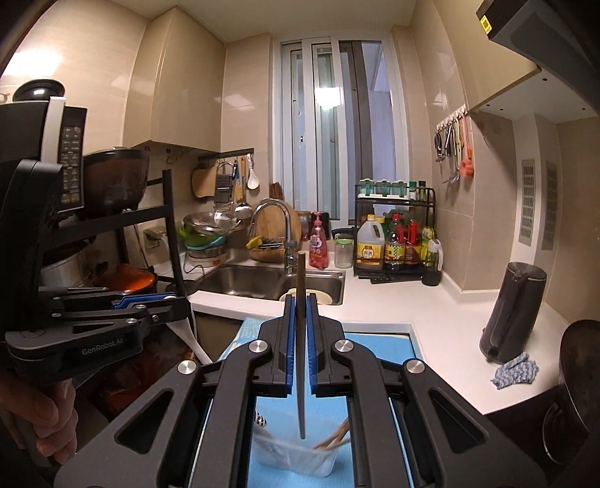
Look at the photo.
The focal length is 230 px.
In camera coordinates, the spot at pixel (241, 168) has a depth of 1250 mm.
In camera coordinates, the spot at pixel (288, 63) has a depth of 1162 mm.
In camera coordinates, the spot at pixel (231, 311) has a depth of 778 mm.
